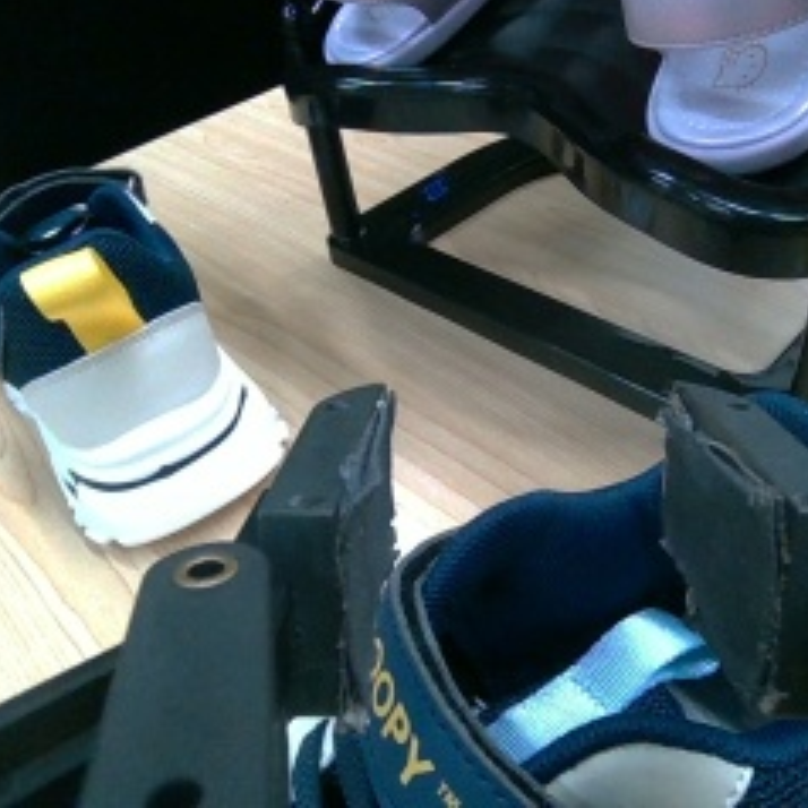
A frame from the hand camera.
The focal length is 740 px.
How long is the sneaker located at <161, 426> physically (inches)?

5.4

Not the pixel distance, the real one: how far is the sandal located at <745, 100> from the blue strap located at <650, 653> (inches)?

5.9

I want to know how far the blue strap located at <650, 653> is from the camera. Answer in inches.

6.2

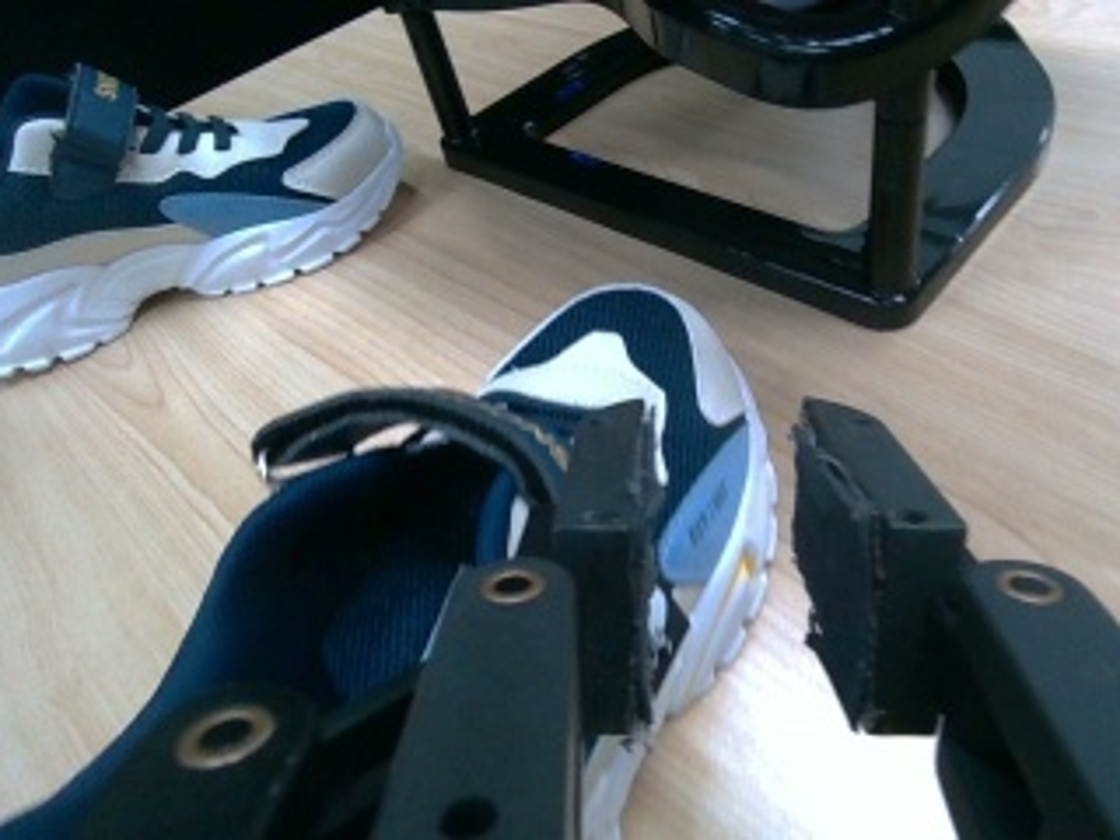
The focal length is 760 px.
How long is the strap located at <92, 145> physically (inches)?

2.0

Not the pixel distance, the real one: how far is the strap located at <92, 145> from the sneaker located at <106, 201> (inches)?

1.0

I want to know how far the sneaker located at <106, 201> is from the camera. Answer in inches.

12.2

